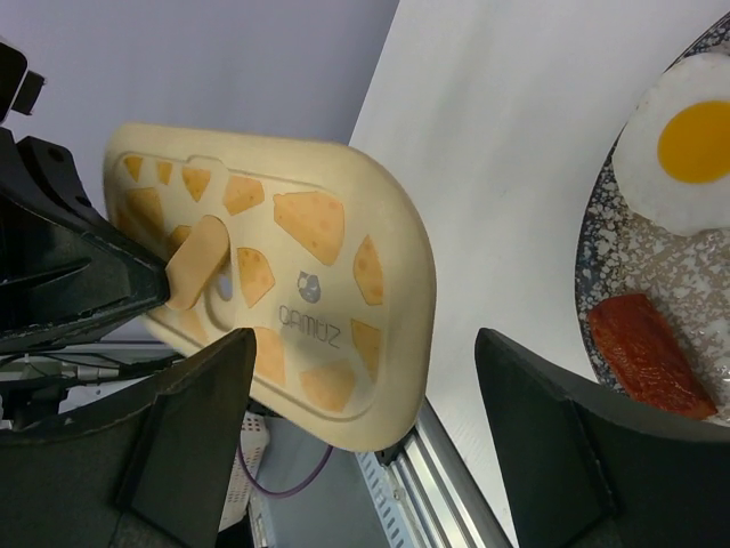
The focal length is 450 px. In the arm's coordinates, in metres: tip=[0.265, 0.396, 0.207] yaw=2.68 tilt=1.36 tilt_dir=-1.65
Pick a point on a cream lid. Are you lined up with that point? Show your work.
Cream lid: pixel (308, 263)
Going straight down, the gripper lands at: (364, 337)
Error right in the picture ≈ 0.006 m, ignoring height (the point only appears left of the landing spot because of the viewpoint)
Error up in the picture ≈ 0.021 m
Picture right, in the arm's axes = (cos(yaw), sin(yaw)) = (cos(2.68), sin(2.68)) = (-0.895, 0.445)
Picture up, in the arm's axes = (-sin(yaw), cos(yaw)) = (-0.445, -0.895)
Move = error right × picture right + error up × picture up = 0.006 × (-0.895, 0.445) + 0.021 × (-0.445, -0.895) = (-0.015, -0.016) m
Target = tip + move = (0.265, 0.396) + (-0.015, -0.016) = (0.250, 0.380) m
Distance to move = √((-0.015)² + (-0.016)²) = 0.022 m
Lined up (within 0.02 m)? 0.022 ≥ 0.02, so no
